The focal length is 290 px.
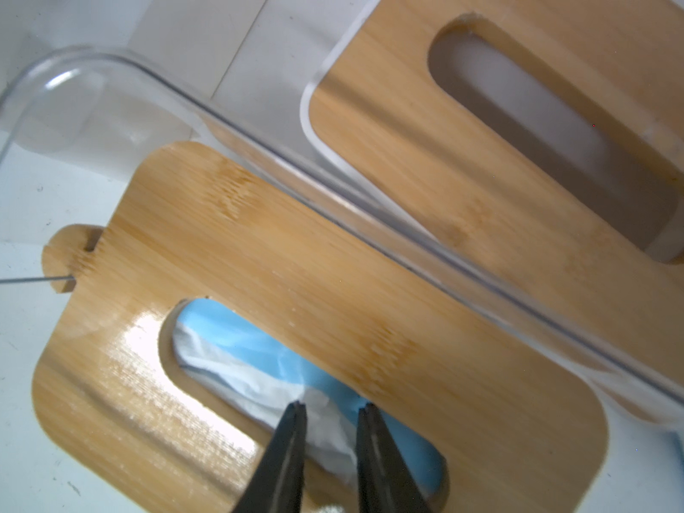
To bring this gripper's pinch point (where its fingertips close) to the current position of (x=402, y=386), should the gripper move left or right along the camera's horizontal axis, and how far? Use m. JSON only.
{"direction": "right", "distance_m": 0.024}

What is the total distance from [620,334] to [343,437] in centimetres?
10.3

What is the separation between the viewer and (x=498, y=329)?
0.300ft

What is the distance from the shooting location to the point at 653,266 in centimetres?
10.8

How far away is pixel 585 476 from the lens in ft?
0.30

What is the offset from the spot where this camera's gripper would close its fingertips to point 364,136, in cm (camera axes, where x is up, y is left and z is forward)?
(9.2, -1.3, 1.2)

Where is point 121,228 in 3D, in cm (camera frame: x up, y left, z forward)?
(0.9, 7.4, 9.1)

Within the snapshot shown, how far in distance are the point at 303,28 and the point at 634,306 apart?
19.7 centimetres

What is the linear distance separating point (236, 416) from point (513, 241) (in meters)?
0.11

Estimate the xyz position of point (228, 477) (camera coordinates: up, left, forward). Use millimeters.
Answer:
(-67, 37, 91)

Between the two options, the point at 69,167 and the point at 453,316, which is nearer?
the point at 453,316

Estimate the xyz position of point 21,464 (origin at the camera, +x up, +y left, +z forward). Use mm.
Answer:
(-118, 196, 164)

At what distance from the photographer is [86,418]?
0.09 metres

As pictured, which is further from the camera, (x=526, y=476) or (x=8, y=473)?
(x=8, y=473)

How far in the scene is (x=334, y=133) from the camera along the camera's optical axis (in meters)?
0.11

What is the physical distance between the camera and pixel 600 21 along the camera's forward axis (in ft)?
0.36

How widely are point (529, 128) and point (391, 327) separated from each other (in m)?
0.14

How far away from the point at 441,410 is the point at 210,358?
0.08 metres

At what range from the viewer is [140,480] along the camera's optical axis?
0.09 metres

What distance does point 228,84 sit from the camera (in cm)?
16.5

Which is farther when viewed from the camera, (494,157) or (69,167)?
(69,167)

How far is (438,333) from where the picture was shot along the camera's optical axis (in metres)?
0.09

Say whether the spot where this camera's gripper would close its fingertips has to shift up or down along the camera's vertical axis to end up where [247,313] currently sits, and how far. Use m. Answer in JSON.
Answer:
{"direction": "up", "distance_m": 0.033}

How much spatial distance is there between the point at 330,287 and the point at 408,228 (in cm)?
3.6

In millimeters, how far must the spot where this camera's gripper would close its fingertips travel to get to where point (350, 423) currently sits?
8
